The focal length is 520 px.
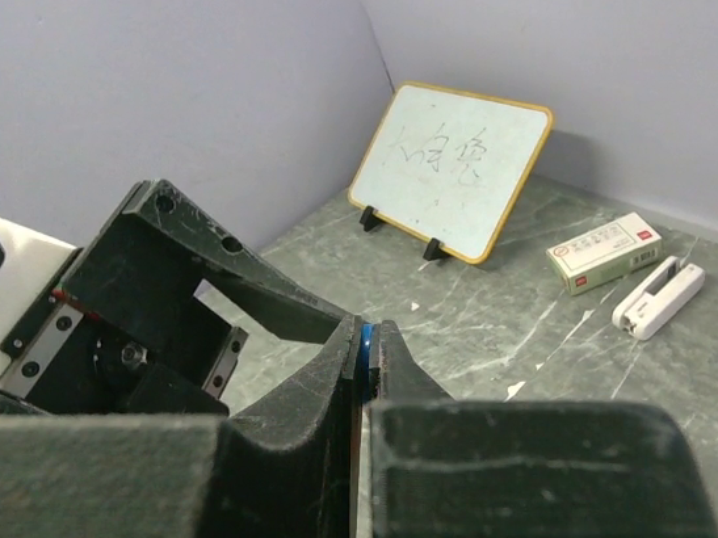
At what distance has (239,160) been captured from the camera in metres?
0.823

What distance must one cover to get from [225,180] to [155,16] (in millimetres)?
243

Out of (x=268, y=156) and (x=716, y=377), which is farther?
(x=268, y=156)

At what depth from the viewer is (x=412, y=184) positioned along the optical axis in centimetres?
74.5

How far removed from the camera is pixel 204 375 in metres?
0.260

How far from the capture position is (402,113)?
0.798 m

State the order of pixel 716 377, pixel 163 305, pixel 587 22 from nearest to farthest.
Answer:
1. pixel 163 305
2. pixel 716 377
3. pixel 587 22

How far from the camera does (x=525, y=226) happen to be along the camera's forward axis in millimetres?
688

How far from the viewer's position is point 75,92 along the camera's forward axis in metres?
0.665

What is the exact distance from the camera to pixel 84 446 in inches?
1.33

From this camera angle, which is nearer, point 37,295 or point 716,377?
point 37,295

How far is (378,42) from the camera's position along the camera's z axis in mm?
880

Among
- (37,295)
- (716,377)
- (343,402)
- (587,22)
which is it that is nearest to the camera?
(343,402)

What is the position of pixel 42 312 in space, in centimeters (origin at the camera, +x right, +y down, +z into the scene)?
(-12.1, 1.7, 20.4)

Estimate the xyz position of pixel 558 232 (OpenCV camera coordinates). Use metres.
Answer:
(0.259, -0.047, 0.655)

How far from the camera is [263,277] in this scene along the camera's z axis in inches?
9.12

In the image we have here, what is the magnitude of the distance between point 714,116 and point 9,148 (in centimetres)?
80.5

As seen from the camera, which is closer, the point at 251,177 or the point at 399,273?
the point at 399,273

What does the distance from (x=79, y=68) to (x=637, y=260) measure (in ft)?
2.323

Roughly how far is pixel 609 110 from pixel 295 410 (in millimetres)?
645

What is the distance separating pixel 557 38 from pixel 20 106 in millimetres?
649

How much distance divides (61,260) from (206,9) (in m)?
0.618

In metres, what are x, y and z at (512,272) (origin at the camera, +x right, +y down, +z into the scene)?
(0.192, 0.004, 0.636)
